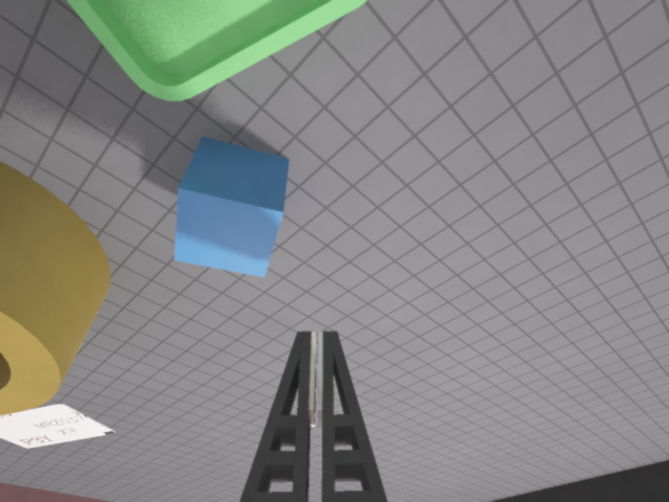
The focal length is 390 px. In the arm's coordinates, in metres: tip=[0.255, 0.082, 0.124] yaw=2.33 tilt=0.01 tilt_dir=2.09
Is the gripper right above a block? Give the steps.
Block: at (230, 207)
Going straight down, the gripper lands at: (318, 216)
Offset right in the picture: about -0.025 m
Offset up in the picture: about 0.028 m
Picture right, in the arm's axes = (cos(yaw), sin(yaw)) = (cos(2.33), sin(2.33)) = (-0.688, 0.725)
Picture up, in the arm's axes = (-sin(yaw), cos(yaw)) = (-0.725, -0.688)
Move = offset right * picture right + offset up * picture up = -0.025 * (-0.688, 0.725) + 0.028 * (-0.725, -0.688) = (-0.003, -0.037) m
Target = tip + move = (0.255, 0.082) + (-0.003, -0.037) = (0.252, 0.045) m
Length of the move = sqrt((-0.003)^2 + (-0.037)^2) = 0.037 m
Lined up (within 0.02 m)? 0.037 >= 0.02, so no
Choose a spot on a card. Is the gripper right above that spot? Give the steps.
Card: at (49, 426)
Going straight down, the gripper lands at: (318, 216)
Offset right in the picture: about -0.203 m
Offset up in the picture: about -0.193 m
Picture right, in the arm's axes = (cos(yaw), sin(yaw)) = (cos(2.33), sin(2.33)) = (-0.688, 0.725)
Picture up, in the arm's axes = (-sin(yaw), cos(yaw)) = (-0.725, -0.688)
Move = offset right * picture right + offset up * picture up = -0.203 * (-0.688, 0.725) + (-0.193) * (-0.725, -0.688) = (0.280, -0.014) m
Target = tip + move = (0.255, 0.082) + (0.280, -0.014) = (0.535, 0.068) m
Length of the move = sqrt(0.280^2 + (-0.014)^2) = 0.280 m
Lined up (within 0.02 m)? 0.280 >= 0.02, so no
